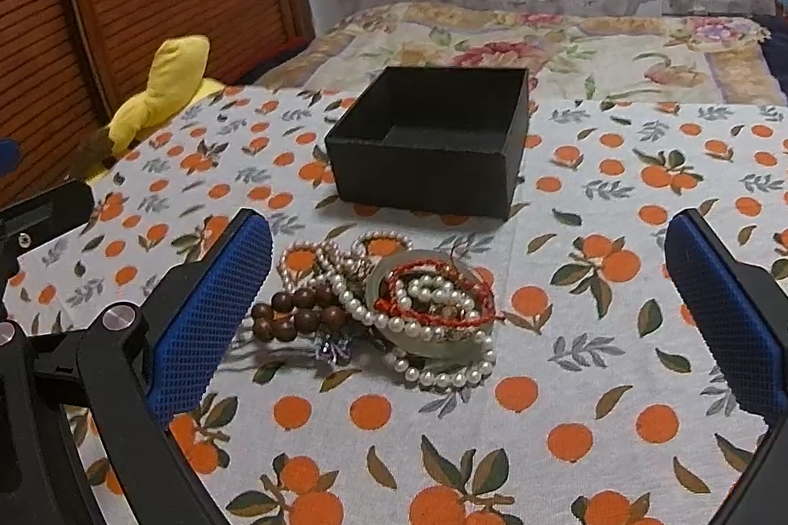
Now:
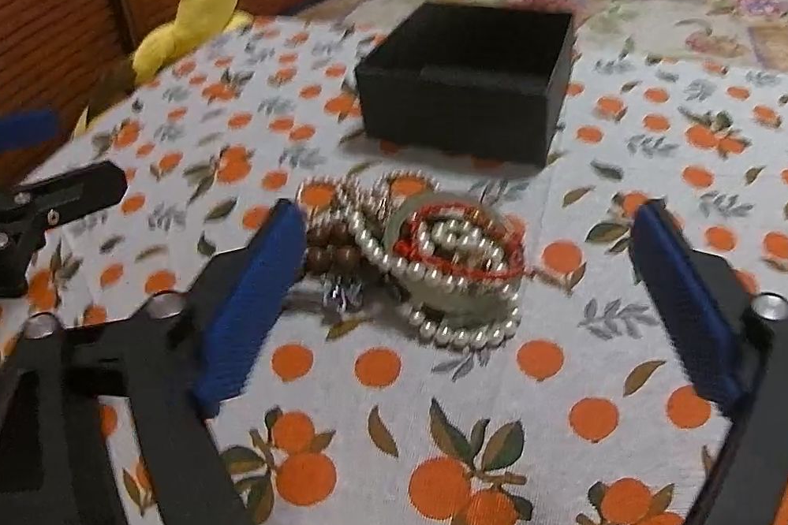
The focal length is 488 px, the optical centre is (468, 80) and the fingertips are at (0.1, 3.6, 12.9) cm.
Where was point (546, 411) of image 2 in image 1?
[526, 438]
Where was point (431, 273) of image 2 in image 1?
[410, 325]
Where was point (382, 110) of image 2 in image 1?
[353, 175]
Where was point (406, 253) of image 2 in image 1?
[387, 309]
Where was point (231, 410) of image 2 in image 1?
[241, 459]
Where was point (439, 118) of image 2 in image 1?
[406, 181]
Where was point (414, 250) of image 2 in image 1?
[393, 305]
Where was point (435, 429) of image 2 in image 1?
[428, 462]
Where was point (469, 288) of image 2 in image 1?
[446, 335]
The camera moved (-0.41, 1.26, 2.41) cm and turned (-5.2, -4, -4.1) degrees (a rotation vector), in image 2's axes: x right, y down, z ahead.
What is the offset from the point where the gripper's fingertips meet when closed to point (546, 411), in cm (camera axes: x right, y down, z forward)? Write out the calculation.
Same point in image 1: (526, 438)
Lens distortion: too large to triangulate
Depth by eye ≈ 16.6 cm
Right of the camera ≈ 3.2 cm
Down from the camera ≈ 13.7 cm
From the fingertips = (right, down, depth) − fingertips = (3.2, 13.7, 16.6) − (0.1, 3.6, 12.9) = (3.1, 10.1, 3.7) cm
Between the fingers? no
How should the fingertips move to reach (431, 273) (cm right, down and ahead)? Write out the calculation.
Same point in image 1: (410, 325)
Lens distortion: too large to triangulate
Depth by eye ≈ 19.9 cm
Right of the camera ≈ -1.6 cm
Down from the camera ≈ 8.4 cm
From the fingertips = (right, down, depth) − fingertips = (-1.6, 8.4, 19.9) − (0.1, 3.6, 12.9) = (-1.7, 4.8, 7.0) cm
Between the fingers? no
